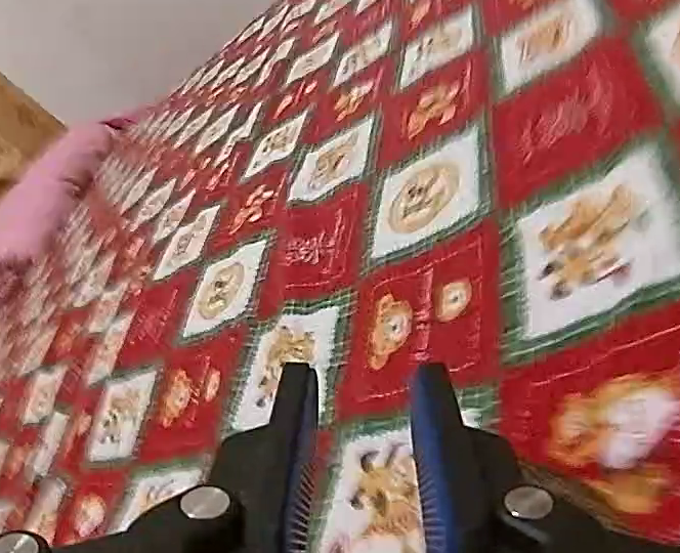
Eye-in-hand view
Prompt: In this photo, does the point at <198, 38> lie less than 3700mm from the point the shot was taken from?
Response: yes

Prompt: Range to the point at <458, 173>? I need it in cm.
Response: 35.5cm

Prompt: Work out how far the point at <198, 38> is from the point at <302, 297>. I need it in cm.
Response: 189.3cm

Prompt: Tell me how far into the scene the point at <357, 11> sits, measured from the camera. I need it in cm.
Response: 74.8cm

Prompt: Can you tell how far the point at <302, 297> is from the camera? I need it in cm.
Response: 39.8cm

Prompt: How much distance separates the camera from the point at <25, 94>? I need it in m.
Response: 2.068m

